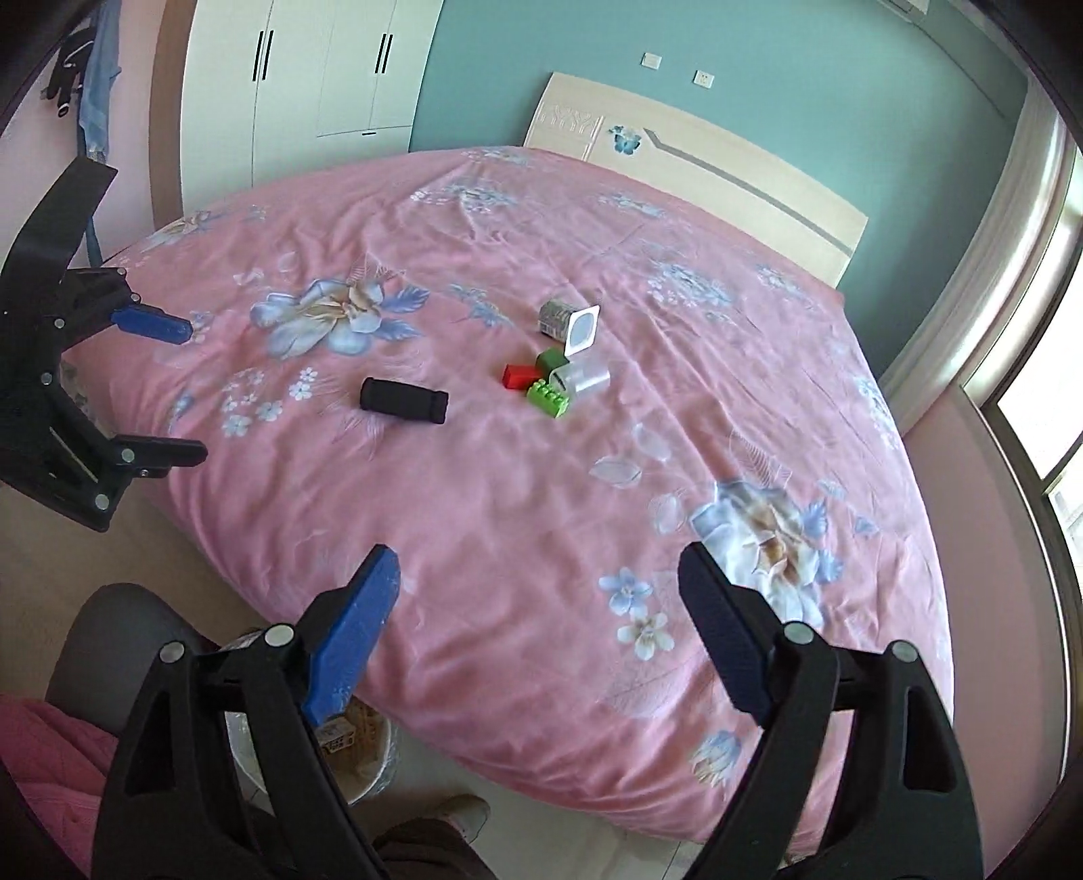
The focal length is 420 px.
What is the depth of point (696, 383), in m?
0.574
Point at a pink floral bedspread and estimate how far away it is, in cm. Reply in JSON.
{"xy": [539, 649], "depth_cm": 27.9}
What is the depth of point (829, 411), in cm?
67.7
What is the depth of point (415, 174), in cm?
101.8
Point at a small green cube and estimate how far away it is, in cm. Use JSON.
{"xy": [543, 395], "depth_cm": 45.8}
